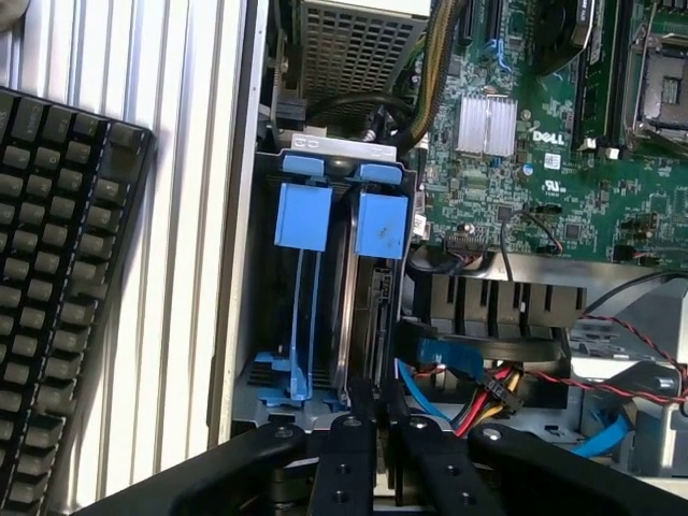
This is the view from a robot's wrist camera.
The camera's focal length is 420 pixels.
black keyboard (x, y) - (54, 270)
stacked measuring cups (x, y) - Not in this picture.
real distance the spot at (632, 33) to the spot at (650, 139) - 3 inches.
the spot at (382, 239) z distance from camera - 7 inches.
